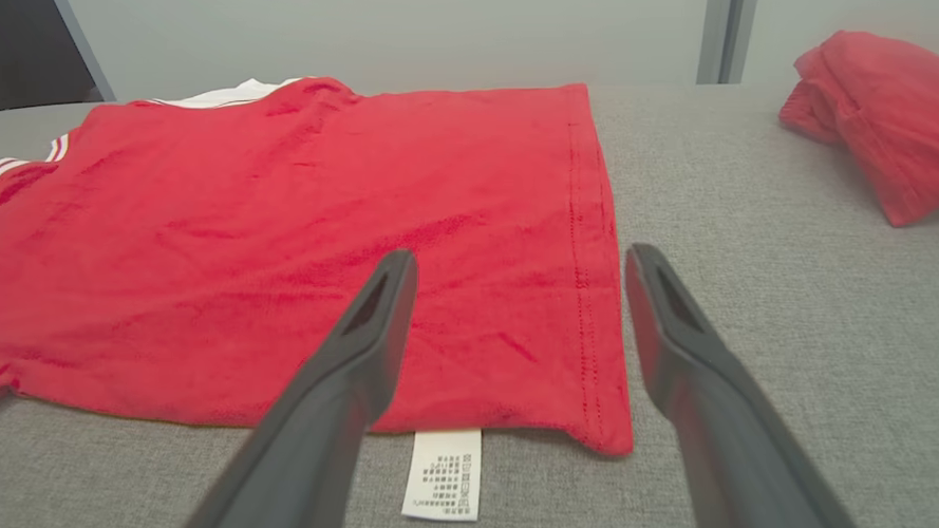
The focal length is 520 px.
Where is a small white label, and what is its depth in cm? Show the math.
Position in the image: (440, 472)
Endpoints: (409, 473), (480, 476)
Span in the image = √((480 - 409)² + (476 - 473)²) = 71 px
True span ≈ 2.5 cm
Distance from the camera = focal length · true span / span in the image = 520 · 2.5 / 71 = 18.3 cm
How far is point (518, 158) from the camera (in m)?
0.337
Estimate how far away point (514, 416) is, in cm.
19.1
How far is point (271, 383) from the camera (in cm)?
20.8
